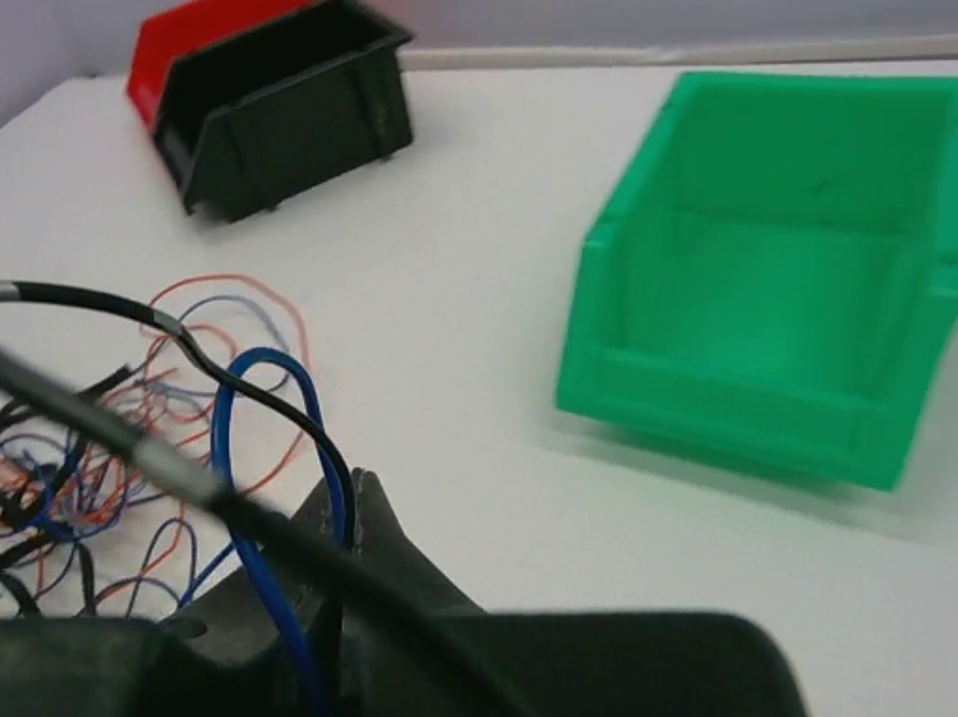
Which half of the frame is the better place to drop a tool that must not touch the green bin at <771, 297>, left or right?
left
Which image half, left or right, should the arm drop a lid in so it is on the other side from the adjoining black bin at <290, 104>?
right
